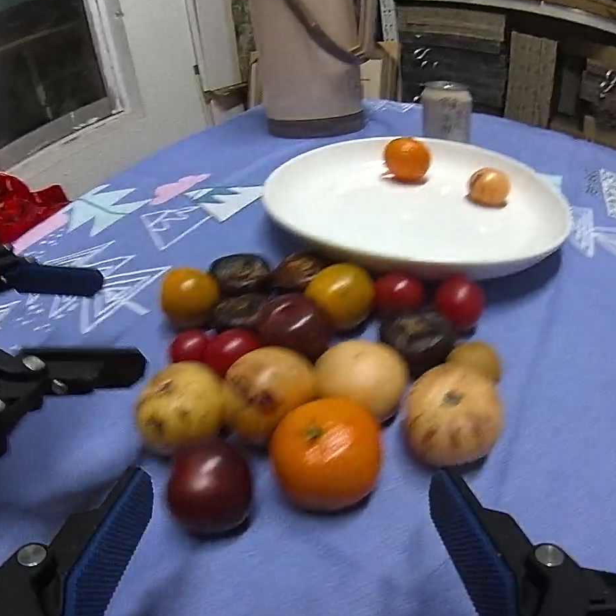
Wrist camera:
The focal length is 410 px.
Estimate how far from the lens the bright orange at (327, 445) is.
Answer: Roughly 149 millimeters.
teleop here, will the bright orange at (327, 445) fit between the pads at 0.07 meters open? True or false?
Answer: True.
